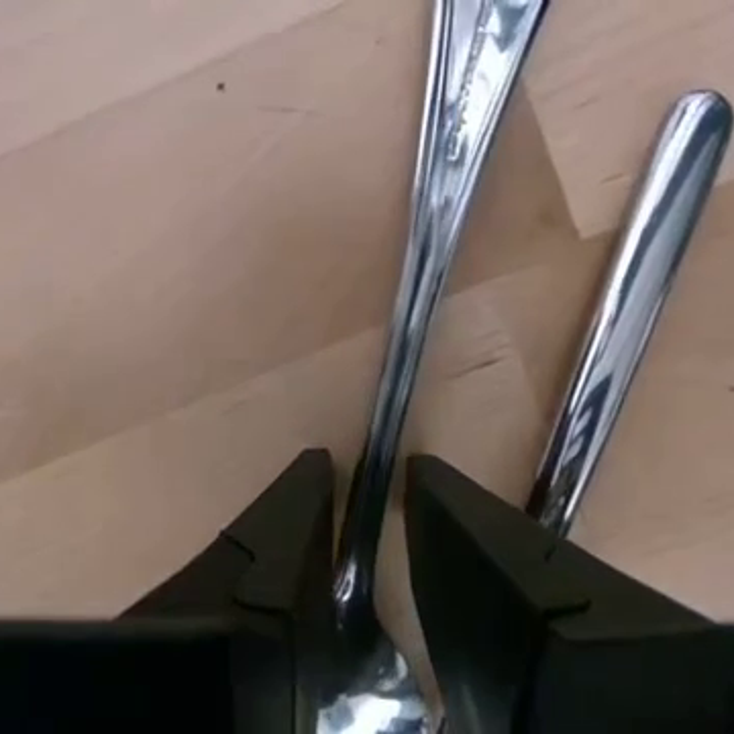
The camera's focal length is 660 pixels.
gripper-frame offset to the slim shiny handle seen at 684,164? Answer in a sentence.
Measured from the fingertips in the gripper's own frame, the slim shiny handle seen at 684,164 lies 4.4 cm to the right, 4.9 cm up and 0.6 cm forward.
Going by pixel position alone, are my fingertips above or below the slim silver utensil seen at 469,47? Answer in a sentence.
In the image, the fingertips are below the slim silver utensil seen at 469,47.
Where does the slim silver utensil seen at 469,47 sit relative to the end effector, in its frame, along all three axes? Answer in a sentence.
Move the gripper 1.2 cm to the right, 6.5 cm up and 0.9 cm forward.
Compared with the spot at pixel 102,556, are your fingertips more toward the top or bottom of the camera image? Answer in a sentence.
The fingertips are nearer the top of the camera image than the spot at pixel 102,556.
